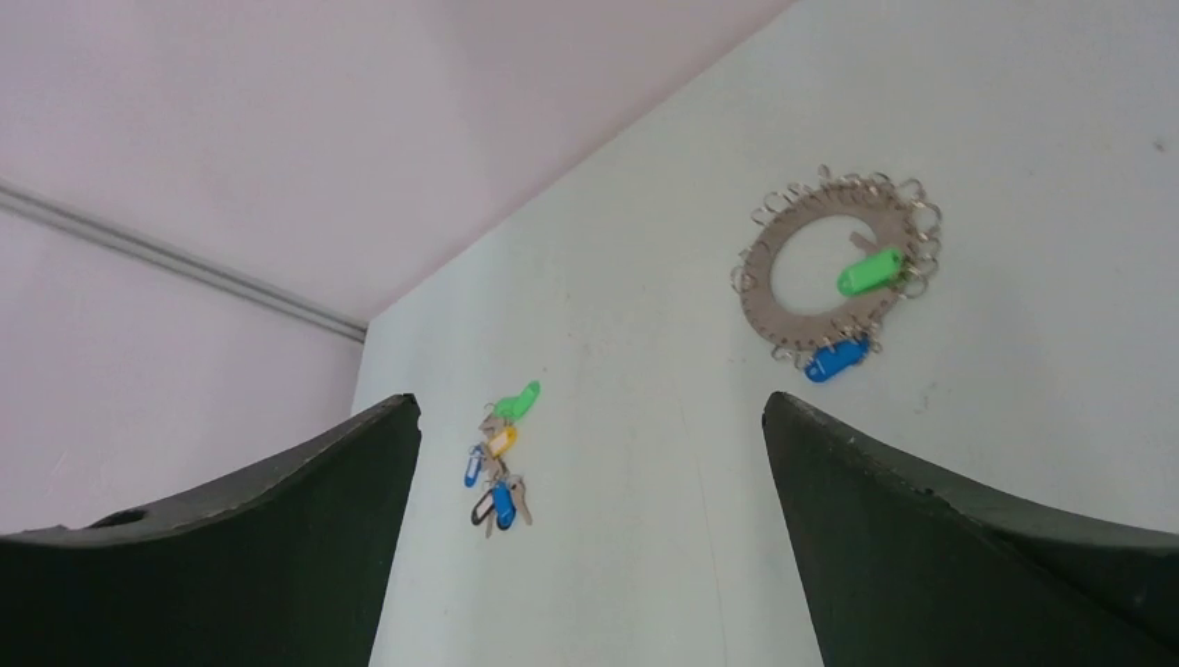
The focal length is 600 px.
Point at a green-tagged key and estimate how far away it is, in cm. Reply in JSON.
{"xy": [869, 274], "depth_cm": 40.7}
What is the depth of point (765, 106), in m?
0.551
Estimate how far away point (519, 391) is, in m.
0.669
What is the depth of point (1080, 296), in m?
0.325
